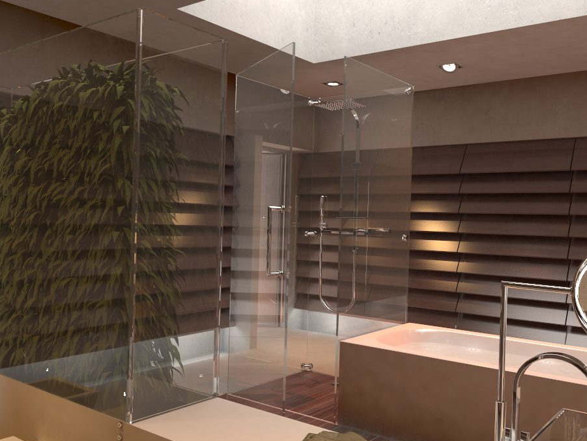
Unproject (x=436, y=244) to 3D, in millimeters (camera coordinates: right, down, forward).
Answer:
(1404, 240, 5664)

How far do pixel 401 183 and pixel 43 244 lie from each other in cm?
264

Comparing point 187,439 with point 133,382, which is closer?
point 187,439

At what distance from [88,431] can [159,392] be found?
0.90 ft

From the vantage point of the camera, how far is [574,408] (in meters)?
2.64

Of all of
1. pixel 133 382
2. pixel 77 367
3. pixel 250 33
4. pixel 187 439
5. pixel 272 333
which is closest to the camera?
pixel 187 439

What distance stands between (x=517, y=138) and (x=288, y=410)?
325 centimetres

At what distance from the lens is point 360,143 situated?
11.8 feet

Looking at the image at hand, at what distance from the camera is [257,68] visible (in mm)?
3664

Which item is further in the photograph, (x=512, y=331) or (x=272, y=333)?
(x=512, y=331)

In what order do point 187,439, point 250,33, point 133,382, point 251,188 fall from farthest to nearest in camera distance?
point 250,33
point 251,188
point 133,382
point 187,439

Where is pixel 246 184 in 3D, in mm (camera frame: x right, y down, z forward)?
(-305, -236, 3771)

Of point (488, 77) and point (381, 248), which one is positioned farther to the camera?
point (488, 77)

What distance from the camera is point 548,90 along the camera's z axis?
509 cm

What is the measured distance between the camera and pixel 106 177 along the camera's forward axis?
69.3 inches

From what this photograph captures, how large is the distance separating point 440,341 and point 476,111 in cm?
258

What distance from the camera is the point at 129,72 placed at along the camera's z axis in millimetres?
1697

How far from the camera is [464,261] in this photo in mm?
5511

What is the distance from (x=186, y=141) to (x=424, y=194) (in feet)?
14.3

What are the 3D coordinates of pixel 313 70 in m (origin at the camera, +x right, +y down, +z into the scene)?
(0.17, -1.28, 4.97)

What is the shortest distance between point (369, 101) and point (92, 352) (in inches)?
97.2

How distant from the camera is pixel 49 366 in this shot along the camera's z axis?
76.6 inches

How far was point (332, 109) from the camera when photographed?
4.38m
